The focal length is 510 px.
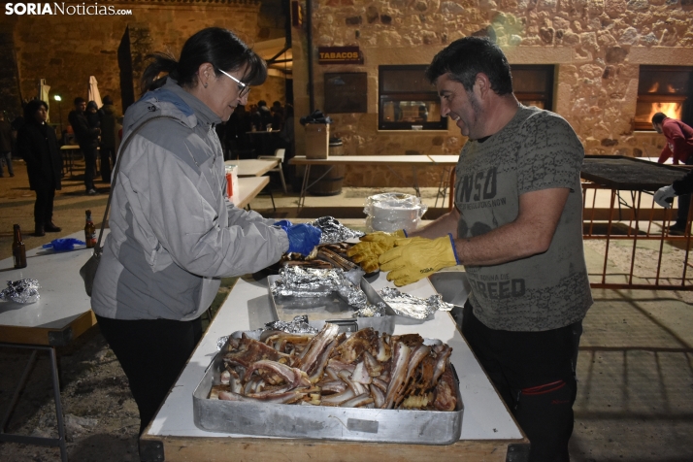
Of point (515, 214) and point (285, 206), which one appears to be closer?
point (515, 214)

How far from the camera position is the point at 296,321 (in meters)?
2.04

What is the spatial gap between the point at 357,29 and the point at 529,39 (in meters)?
3.42

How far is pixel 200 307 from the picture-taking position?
2.05 meters

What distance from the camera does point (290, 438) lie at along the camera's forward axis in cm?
146

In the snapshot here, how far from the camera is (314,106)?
10438 millimetres

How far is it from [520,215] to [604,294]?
13.7 ft

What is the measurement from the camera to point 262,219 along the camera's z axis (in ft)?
7.73

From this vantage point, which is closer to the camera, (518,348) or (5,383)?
(518,348)

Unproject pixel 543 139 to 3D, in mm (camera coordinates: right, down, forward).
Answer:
(732, -341, 1896)

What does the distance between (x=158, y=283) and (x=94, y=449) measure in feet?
5.93

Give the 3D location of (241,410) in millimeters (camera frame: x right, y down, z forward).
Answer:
(-296, 503, 1431)

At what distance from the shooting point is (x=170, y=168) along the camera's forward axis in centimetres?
169

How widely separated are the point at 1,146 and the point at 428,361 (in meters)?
15.2

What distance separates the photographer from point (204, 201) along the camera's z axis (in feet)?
5.71

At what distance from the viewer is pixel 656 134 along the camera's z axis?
34.7 feet

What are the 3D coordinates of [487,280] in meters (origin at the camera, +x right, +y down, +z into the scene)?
(0.59, 0.21, 2.14)

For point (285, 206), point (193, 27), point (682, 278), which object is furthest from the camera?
point (193, 27)

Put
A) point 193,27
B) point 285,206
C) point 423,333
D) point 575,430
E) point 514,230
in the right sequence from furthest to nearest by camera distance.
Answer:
point 193,27 → point 285,206 → point 575,430 → point 423,333 → point 514,230

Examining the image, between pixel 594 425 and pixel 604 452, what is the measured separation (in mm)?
268

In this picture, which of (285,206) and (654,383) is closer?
(654,383)

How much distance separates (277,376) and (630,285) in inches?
185

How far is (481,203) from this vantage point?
2.12m
